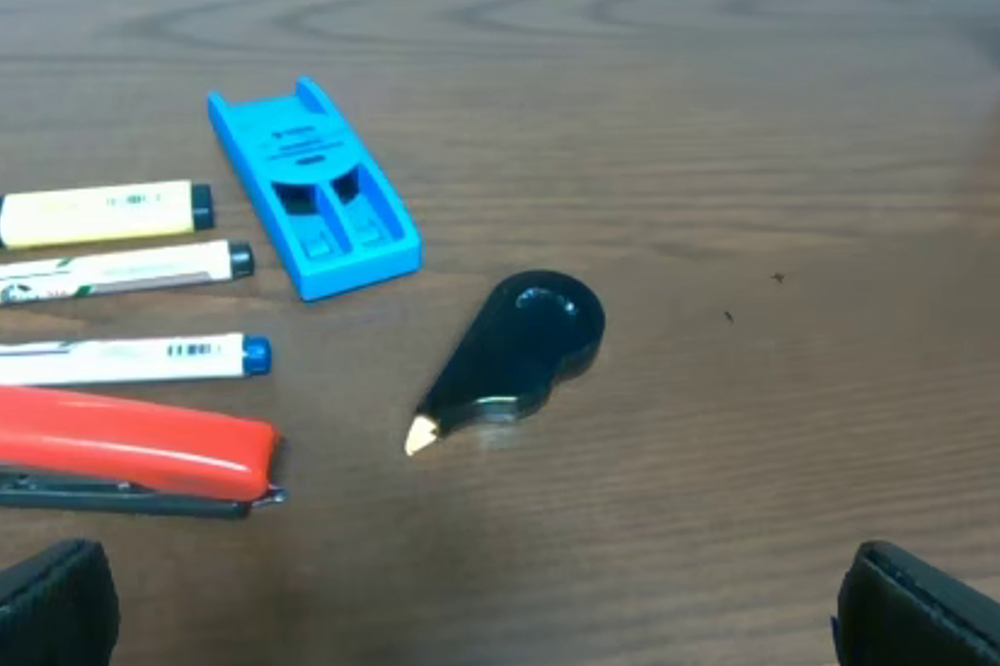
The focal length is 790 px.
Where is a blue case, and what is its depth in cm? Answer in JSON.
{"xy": [323, 194], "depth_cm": 33.2}
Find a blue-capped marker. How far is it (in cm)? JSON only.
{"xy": [47, 364], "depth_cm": 27.0}
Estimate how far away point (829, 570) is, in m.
0.248
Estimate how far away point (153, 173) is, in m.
0.371
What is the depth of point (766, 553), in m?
0.251
